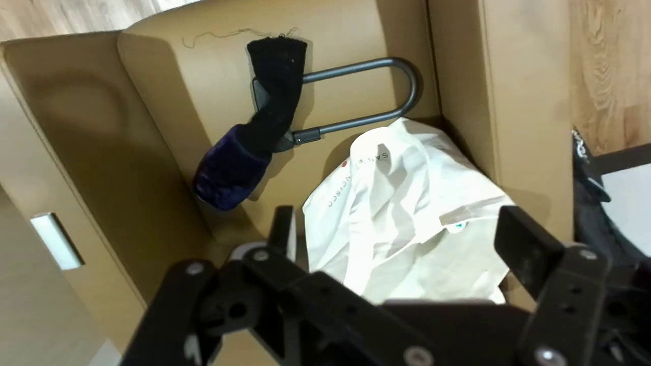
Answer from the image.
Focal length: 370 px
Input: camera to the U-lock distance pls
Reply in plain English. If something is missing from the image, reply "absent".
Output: Somewhere near 693 mm.
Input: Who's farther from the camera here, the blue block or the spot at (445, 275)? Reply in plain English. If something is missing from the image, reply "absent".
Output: absent
